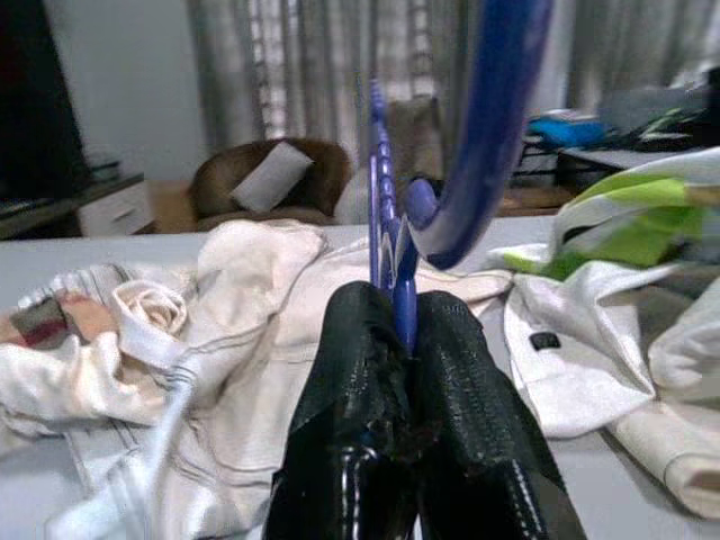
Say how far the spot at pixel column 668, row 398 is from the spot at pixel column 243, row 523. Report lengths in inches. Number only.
10.7

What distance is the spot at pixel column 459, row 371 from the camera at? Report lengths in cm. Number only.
6.9

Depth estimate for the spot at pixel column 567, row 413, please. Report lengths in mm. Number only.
296

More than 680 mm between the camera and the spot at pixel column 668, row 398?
nope

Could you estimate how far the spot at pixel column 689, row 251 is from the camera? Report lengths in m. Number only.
0.351

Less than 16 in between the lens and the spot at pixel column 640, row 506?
yep

